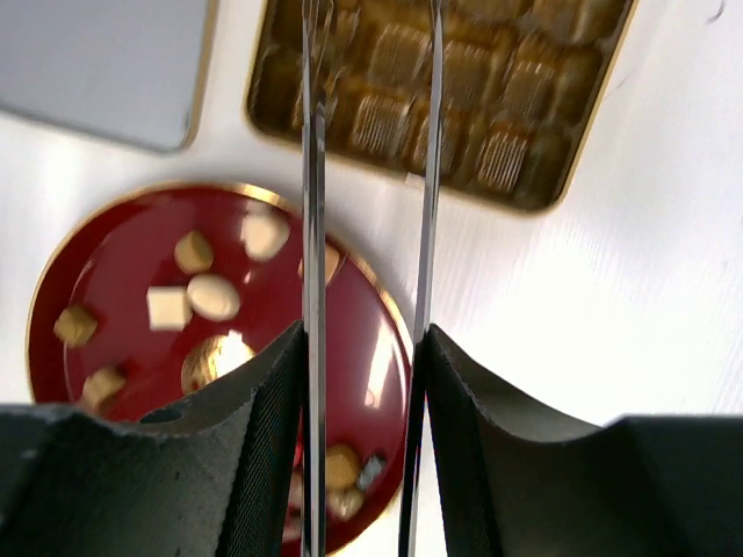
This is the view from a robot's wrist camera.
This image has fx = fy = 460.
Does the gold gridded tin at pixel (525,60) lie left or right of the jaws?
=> right
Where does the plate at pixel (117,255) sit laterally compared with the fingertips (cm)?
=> left by 18.9
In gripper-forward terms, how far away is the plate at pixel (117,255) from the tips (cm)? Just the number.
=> 14.6
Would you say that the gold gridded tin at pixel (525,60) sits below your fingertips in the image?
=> no
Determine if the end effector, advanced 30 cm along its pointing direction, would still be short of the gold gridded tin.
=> no
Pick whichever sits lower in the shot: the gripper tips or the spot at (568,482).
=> the spot at (568,482)
